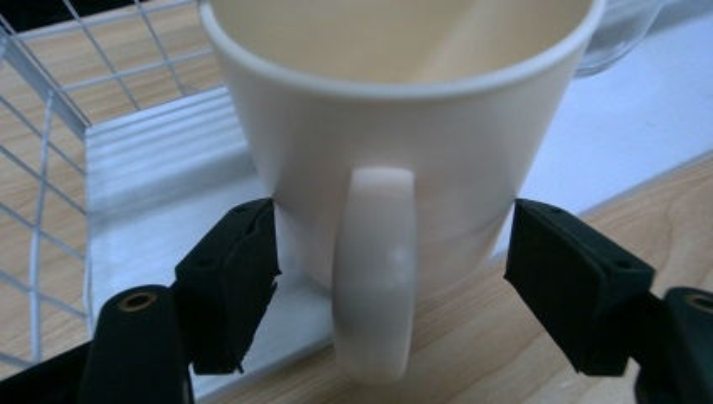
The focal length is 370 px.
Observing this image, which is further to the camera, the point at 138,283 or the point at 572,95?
the point at 572,95

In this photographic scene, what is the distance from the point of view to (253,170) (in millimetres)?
166

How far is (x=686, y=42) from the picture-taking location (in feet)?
0.690

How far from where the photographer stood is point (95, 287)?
137mm

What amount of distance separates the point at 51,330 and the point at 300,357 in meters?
0.100

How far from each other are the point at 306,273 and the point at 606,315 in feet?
0.304

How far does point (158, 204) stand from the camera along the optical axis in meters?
0.158

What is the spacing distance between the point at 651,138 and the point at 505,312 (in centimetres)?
11.1

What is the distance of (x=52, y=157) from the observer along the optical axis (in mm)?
198

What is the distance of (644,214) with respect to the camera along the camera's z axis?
165 millimetres

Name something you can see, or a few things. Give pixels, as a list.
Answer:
- clear glass (617, 32)
- mug (396, 152)

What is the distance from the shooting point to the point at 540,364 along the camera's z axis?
0.130 m

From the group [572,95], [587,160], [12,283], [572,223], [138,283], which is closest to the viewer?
[572,223]

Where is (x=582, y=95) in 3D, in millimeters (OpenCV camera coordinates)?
(117, -56, 188)

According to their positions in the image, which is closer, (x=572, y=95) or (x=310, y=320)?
(x=310, y=320)

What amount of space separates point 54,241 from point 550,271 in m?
0.162

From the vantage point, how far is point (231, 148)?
0.175 meters

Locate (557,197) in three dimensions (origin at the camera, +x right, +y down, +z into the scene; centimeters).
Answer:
(8.4, -0.2, 15.2)
